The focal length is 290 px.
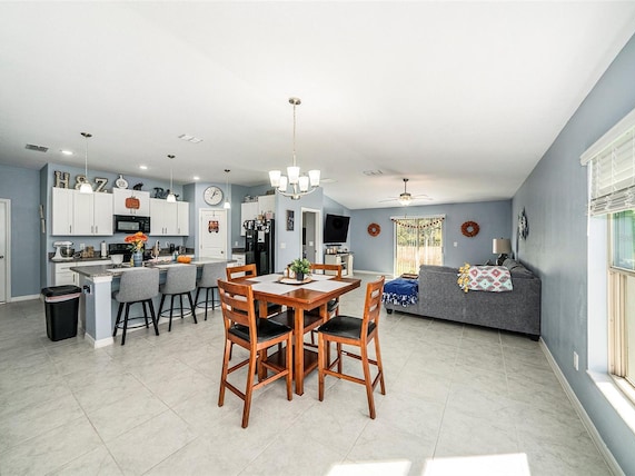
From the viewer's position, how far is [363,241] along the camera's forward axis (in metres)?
9.86

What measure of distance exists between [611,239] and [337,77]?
210 centimetres

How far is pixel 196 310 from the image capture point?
4532 millimetres

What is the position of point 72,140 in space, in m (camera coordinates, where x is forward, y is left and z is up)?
(3.58, 3.18, 1.26)

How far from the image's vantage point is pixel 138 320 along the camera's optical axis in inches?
152

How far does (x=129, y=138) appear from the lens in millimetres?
3513

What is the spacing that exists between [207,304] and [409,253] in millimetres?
6594

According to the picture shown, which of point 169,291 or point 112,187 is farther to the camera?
point 112,187

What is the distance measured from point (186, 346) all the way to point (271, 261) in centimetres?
301

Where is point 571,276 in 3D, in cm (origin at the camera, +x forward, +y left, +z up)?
(245, -202, -31)

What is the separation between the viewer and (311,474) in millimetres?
1551

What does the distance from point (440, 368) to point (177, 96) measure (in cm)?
348

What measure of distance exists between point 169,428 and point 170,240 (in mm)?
5472

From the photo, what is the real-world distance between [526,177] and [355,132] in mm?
3546

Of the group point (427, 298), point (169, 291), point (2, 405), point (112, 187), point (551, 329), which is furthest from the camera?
point (112, 187)

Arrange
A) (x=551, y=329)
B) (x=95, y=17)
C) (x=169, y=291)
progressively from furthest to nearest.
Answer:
(x=169, y=291) > (x=551, y=329) > (x=95, y=17)

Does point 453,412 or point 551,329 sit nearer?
point 453,412

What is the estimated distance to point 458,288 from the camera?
13.4 feet

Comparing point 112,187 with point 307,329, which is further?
point 112,187

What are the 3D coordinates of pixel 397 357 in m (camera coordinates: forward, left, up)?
(3.08, -0.82, -1.25)

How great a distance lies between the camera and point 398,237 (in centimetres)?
929

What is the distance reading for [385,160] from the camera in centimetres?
449

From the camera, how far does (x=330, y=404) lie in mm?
2190
